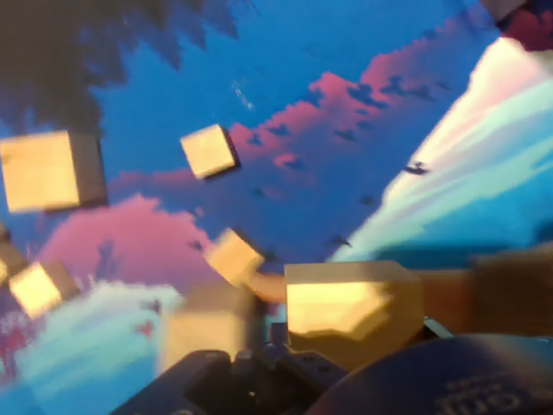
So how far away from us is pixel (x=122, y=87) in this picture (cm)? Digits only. 39.3
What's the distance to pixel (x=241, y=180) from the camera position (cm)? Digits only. 39.7
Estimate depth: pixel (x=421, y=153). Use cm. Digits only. 38.9
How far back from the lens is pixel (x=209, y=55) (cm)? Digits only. 38.8
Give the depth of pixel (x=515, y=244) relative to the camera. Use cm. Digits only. 39.4
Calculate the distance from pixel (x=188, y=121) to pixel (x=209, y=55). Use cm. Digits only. 5.1
